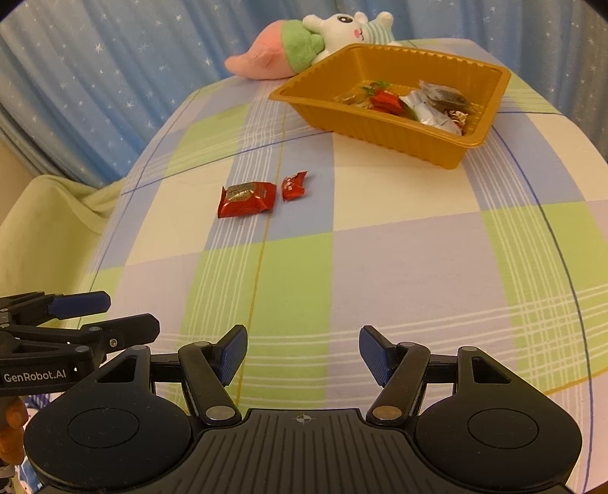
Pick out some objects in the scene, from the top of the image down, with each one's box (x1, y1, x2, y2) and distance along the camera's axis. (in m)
1. white plush toy: [303, 12, 401, 64], 0.409 m
2. pink green plush toy: [225, 12, 399, 79], 0.432 m
3. orange plastic basket: [269, 44, 511, 169], 0.367 m
4. red snack packet: [370, 90, 403, 115], 0.315 m
5. red snack packet: [282, 171, 307, 201], 0.303 m
6. red snack packet: [218, 182, 276, 218], 0.299 m

